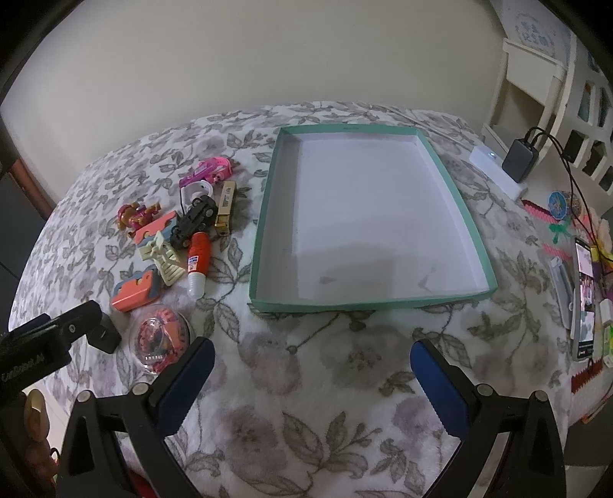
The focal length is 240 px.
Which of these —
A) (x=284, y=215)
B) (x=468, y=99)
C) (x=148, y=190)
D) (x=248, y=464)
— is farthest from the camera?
(x=468, y=99)

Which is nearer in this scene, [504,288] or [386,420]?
[386,420]

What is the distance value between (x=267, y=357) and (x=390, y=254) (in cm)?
15.4

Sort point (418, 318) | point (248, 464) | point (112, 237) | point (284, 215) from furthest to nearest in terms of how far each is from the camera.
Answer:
point (112, 237) > point (284, 215) > point (418, 318) > point (248, 464)

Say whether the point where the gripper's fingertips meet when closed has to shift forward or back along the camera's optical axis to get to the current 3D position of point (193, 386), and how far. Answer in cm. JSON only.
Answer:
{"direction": "back", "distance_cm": 4.6}

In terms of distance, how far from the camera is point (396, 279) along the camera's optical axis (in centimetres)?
21.6

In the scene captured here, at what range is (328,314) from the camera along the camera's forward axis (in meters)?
0.208

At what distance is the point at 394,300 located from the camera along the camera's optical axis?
0.603 feet

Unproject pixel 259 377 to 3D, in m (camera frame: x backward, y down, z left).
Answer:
(-0.183, 0.092, 0.044)

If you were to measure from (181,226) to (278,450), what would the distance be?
0.257 metres

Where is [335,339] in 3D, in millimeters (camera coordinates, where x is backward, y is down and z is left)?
(-196, 60, -21)

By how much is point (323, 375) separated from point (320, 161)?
10.86 inches

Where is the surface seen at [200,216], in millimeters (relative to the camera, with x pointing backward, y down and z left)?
(-248, -62, 129)

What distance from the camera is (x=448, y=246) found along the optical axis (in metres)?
0.230

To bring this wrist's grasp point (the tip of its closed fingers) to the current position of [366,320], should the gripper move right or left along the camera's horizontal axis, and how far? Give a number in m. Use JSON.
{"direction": "right", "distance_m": 0.048}

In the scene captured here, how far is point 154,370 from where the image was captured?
0.168 meters

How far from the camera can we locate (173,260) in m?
0.224

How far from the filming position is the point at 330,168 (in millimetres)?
302

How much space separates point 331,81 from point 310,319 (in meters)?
0.512

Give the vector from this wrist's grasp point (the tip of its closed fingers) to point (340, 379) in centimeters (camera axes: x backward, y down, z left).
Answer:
(-4.9, 5.3, -2.3)

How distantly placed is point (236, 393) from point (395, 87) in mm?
622

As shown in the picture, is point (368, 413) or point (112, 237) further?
point (112, 237)

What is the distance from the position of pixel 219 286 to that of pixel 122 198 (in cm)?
34.2

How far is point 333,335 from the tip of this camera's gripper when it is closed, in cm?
7.4

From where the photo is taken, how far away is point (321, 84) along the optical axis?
41.4 centimetres

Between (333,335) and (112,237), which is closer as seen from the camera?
(333,335)

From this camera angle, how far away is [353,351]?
0.189 m
